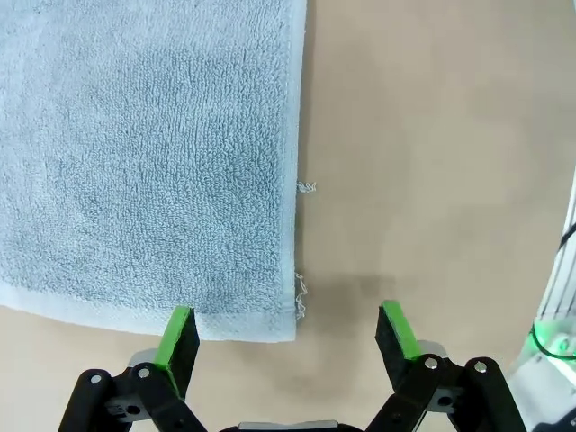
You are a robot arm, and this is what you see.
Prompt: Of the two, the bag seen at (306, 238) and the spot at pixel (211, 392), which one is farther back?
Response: I don't see any bag in this image.

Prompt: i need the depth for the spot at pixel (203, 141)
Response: 13.4 cm

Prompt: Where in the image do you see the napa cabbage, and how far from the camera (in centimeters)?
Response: I'd need a view that shows the napa cabbage, and this one doesn't.

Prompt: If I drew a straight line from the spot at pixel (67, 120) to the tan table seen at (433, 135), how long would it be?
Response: 17.4 cm

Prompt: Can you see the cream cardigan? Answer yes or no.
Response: no

